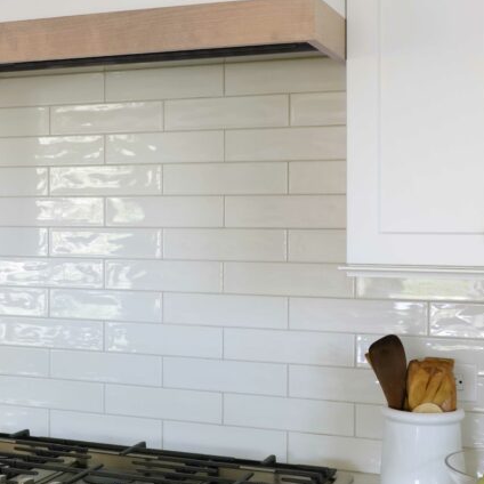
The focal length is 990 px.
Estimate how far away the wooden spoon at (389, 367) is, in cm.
201.6
